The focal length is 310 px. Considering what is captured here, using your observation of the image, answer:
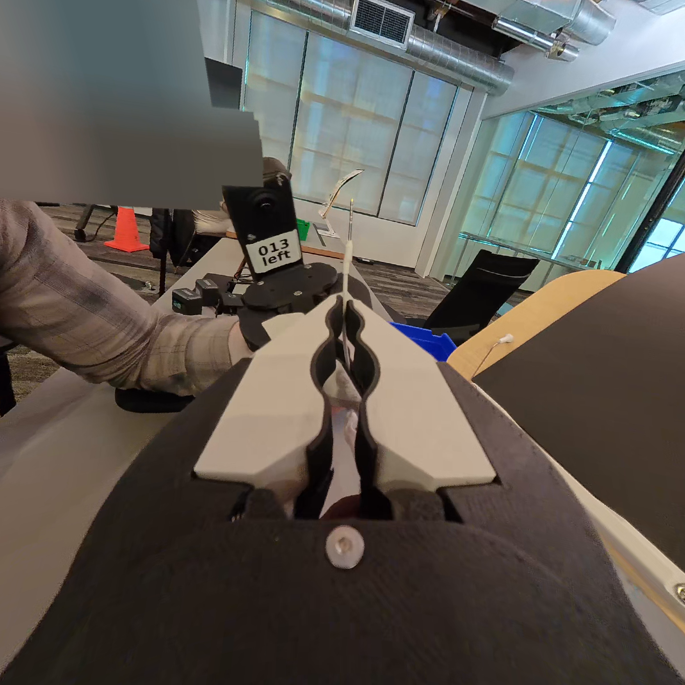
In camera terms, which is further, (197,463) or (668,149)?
(668,149)

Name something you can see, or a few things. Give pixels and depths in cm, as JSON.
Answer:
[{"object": "blue bin", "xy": [426, 335], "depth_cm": 70.1}]

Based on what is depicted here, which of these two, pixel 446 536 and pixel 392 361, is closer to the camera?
pixel 446 536

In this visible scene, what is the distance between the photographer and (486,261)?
1.170 metres

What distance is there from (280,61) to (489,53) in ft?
9.165

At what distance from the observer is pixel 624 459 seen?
0.804ft

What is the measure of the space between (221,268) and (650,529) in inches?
52.35

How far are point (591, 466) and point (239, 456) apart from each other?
295 mm

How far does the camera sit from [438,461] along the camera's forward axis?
68mm

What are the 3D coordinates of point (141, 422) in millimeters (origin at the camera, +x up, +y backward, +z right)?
(-107, -424, -268)

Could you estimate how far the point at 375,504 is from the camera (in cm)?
32.5

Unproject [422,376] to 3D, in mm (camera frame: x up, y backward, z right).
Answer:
(-9, -90, 23)

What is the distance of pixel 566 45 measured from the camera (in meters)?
2.983

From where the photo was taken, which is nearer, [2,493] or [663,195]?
[2,493]

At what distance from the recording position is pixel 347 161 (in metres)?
4.751

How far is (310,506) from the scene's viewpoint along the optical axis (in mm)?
367

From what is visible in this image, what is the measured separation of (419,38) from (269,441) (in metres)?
5.062

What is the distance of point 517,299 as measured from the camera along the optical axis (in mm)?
4965
